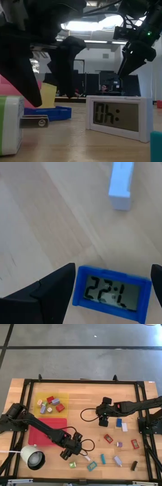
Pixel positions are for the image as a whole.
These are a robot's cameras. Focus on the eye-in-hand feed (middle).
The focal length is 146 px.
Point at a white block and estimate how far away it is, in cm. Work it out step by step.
Location: (121, 187)
Edges: (109, 184), (130, 186)
Apparent size = √((130 - 109)² + (186 - 184)²) = 21 px
Actual size ≈ 1.5 cm
Depth = focal length · actual size / apparent size = 146 · 1.5 / 21 = 10.4 cm
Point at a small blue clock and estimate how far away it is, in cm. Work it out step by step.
Location: (111, 292)
Edges: (107, 313), (116, 271)
Apparent size = √((116 - 107)² + (313 - 271)²) = 43 px
Actual size ≈ 3.6 cm
Depth = focal length · actual size / apparent size = 146 · 3.6 / 43 = 12.2 cm
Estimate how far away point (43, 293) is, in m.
0.063
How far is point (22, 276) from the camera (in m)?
0.154
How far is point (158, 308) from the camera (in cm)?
12.7
